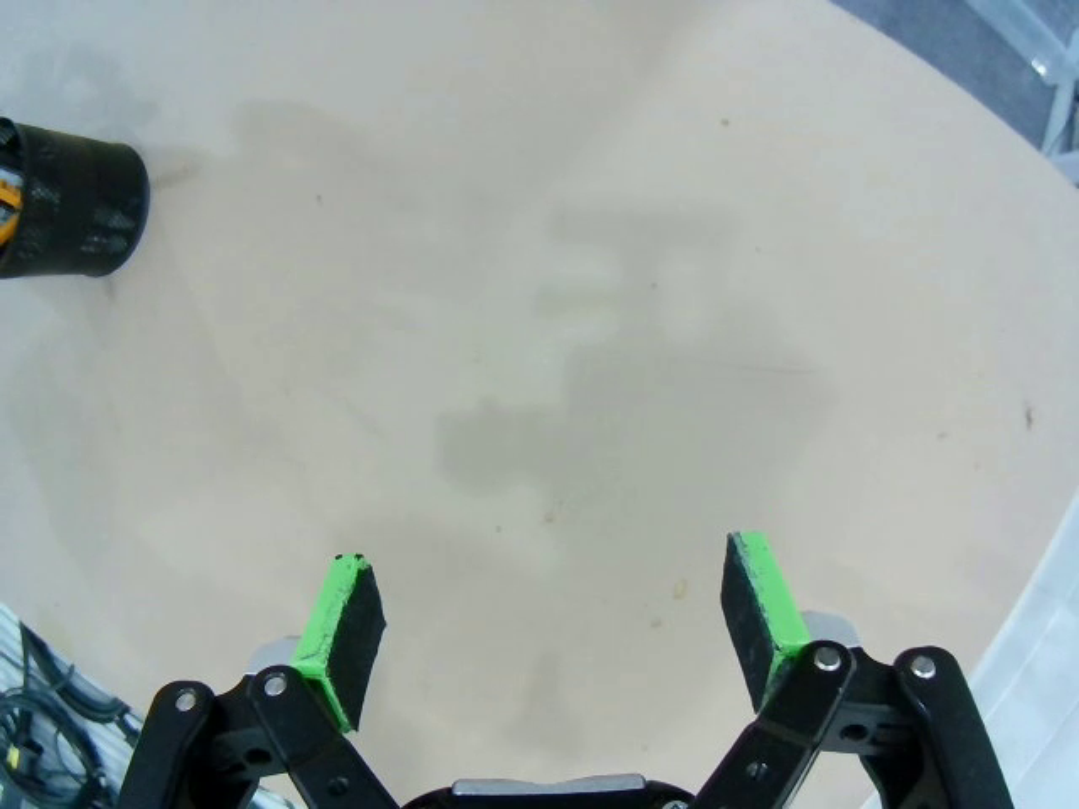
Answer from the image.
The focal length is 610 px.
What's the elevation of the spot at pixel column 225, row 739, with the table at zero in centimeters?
about 21cm
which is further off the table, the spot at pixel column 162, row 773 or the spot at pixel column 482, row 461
the spot at pixel column 162, row 773
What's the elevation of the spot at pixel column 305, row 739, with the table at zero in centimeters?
about 21cm
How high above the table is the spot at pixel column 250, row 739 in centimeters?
about 21cm
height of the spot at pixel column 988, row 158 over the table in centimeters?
about 0cm
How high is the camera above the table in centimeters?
about 28cm
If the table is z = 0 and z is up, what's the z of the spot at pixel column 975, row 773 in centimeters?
about 23cm
